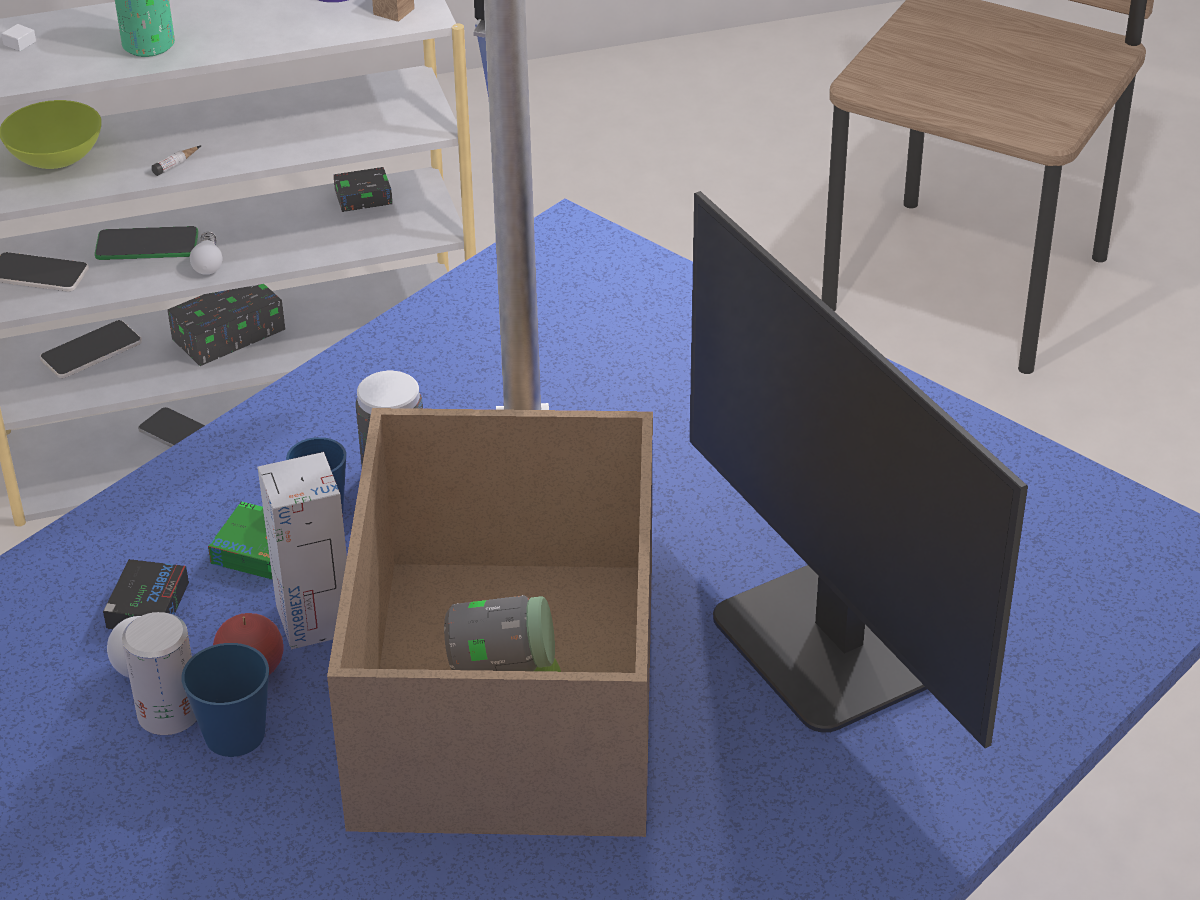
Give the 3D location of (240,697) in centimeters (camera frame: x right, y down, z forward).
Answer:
(-37.6, 25.9, 246.8)

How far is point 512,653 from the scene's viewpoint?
7.744ft

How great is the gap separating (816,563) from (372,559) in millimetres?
466

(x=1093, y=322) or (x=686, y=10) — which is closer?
(x=1093, y=322)

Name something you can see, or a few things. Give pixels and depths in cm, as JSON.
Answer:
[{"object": "jar", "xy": [500, 634], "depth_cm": 235.9}, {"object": "monitor", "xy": [847, 500], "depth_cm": 238.3}]

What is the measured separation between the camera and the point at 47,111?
3.64 m

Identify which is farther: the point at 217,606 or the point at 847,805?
the point at 217,606

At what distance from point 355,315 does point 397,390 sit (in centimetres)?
128.6

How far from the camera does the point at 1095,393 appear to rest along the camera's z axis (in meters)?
4.09

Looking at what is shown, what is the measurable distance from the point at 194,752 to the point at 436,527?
1.221 feet

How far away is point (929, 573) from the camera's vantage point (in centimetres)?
228.6

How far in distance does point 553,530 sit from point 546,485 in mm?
66

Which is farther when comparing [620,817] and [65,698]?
[65,698]

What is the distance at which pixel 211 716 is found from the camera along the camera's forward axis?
2.38m

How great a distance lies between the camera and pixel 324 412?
2.87 m

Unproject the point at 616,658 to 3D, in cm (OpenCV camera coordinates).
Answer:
(1.8, 22.4, 253.6)

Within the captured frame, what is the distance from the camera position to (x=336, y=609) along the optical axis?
254.0 cm

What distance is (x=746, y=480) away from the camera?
101.28 inches
